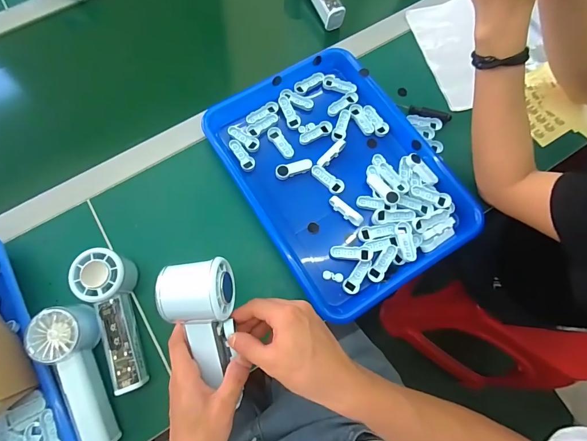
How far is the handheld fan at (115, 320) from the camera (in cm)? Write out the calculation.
Edge pixels: (90, 248), (146, 383)
Real size ≈ 17.0 cm
Size in pixels = √((146 - 90)² + (383 - 248)²) = 146 px
Focal length ≈ 350 px
Distance = focal length · real size / size in pixels = 350 · 17.0 / 146 = 40.8 cm
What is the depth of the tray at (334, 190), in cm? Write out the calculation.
Edge pixels: (276, 74), (412, 279)
Real size ≈ 33.8 cm
Size in pixels = √((412 - 276)² + (279 - 74)²) = 246 px
Distance = focal length · real size / size in pixels = 350 · 33.8 / 246 = 48.1 cm
